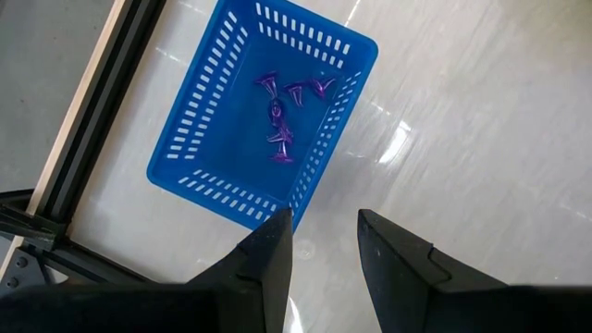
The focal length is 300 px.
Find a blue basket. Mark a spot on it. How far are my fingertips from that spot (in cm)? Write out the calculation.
Where the fingertips would meet: at (326, 221), depth ≈ 11.0 cm
Blue basket: at (213, 176), depth ≈ 25.5 cm
Ahead = object depth - fingertip depth = 25.5 - 11.0 = 14.5 cm
Right of the fingertips ≈ -8.3 cm
Down from the fingertips ≈ -1.3 cm
Distance = √(ahead² + right² + down²) = √(14.5² + (-8.3)² + (-1.3)²) = 16.8 cm
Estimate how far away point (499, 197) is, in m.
0.26
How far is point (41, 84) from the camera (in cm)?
95.9
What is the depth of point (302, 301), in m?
0.27
